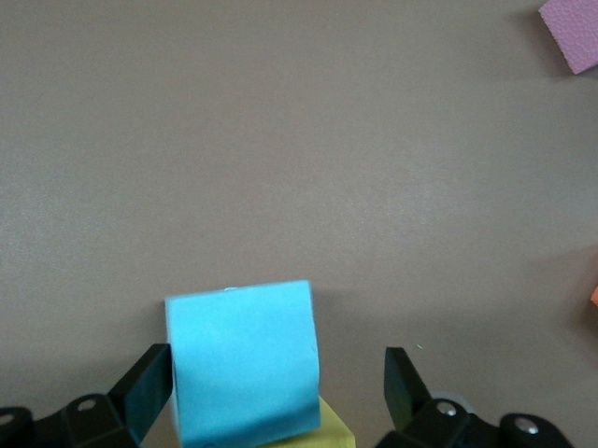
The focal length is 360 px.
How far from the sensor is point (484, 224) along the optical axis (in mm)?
243

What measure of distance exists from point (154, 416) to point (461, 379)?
0.180 metres

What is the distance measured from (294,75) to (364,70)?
0.160 feet

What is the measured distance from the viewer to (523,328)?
0.237 metres

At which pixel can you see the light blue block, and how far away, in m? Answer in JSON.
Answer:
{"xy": [241, 360], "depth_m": 0.143}

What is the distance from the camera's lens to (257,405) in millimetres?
141

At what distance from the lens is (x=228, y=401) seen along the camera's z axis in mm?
140

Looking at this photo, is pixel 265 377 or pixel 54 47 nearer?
pixel 265 377

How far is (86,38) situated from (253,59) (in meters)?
0.098

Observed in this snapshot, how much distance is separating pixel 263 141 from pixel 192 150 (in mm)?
43

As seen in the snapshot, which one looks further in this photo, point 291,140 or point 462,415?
point 291,140

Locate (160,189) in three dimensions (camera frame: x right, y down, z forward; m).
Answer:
(-0.081, -0.022, 0.208)

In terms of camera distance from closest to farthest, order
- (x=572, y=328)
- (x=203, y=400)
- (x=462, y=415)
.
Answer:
(x=462, y=415) → (x=203, y=400) → (x=572, y=328)

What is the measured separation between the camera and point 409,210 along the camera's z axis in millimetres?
235

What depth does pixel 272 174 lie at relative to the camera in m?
0.221

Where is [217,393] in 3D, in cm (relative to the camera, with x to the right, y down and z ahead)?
(-3.3, 6.4, 13.9)

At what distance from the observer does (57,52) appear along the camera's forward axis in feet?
0.683

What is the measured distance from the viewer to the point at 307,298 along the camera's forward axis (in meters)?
0.154
